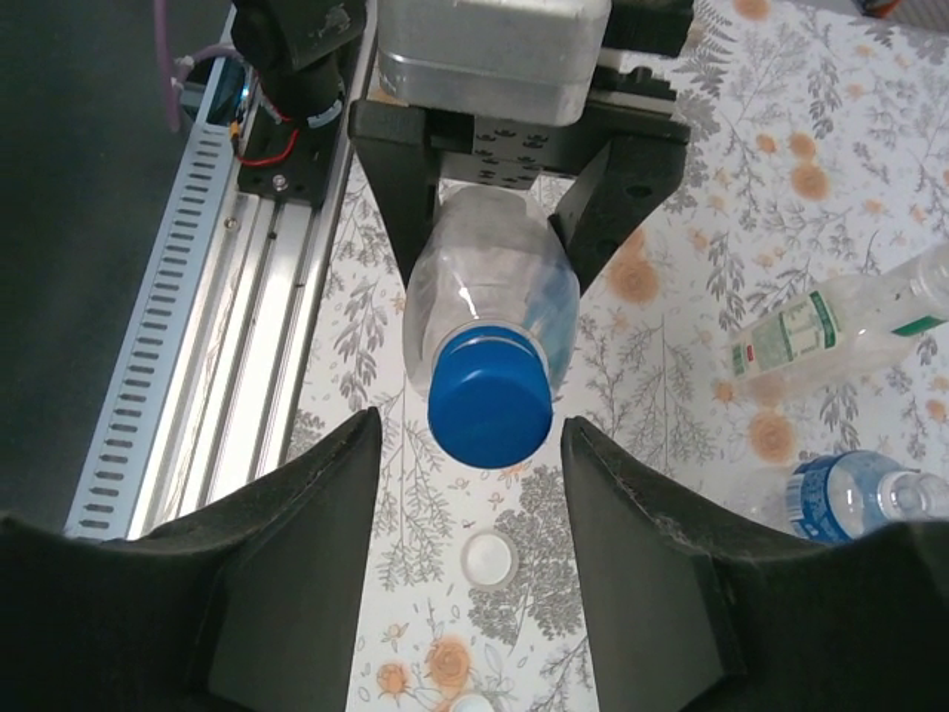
### If the green-and-white label at column 794, row 341 is the target, is a leftward correction in the camera view the wrong move?
a. yes
b. no
a.

### Were the green-and-white label at column 794, row 341 dragged directly toward the gripper, would it drift left or right in this view?
a. left
b. right
a.

### Which side edge of the image, left or right, would the blue label at column 823, row 499 reach if pushed sideways along the longest route out?
a. left
b. right
a.

### Which of the tall bottle at column 890, row 309 or the blue label at column 823, row 499 survives longer if the picture is cropped downward from its top?
a. the blue label
b. the tall bottle
a.

